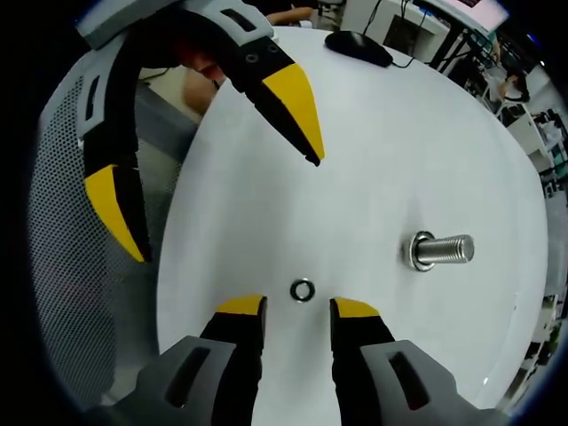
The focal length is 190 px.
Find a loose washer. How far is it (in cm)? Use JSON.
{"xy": [302, 289], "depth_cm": 13.8}
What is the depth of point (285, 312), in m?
0.13
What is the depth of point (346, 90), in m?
0.18
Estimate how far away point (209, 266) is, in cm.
14.0
